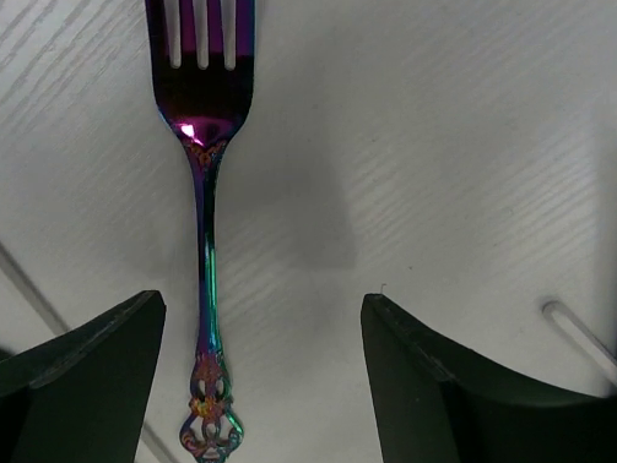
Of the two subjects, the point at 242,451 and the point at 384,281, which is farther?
the point at 242,451

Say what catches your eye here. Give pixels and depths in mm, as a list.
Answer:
- rainbow fork (207, 192): 139 mm
- white table (480, 131): 146 mm
- white stick (20, 278): 147 mm

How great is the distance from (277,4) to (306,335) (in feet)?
0.355

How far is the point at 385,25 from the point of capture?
12.8 cm

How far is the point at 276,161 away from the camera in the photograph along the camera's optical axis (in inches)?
5.56

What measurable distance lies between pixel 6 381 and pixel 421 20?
125 millimetres

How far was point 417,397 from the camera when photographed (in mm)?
92

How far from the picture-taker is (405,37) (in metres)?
0.130

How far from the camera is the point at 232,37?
0.406 feet

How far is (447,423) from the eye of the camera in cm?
7.6

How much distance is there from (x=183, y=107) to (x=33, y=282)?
0.077 metres

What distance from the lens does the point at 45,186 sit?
134 millimetres

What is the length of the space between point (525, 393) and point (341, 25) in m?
0.098

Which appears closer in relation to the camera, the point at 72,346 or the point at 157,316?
the point at 72,346

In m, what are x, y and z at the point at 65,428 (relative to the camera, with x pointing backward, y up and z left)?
(-0.080, -0.034, 0.043)

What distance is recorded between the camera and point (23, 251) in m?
0.143

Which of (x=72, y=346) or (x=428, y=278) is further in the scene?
(x=428, y=278)

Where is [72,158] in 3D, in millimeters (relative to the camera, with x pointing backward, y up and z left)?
(-132, 21, 67)
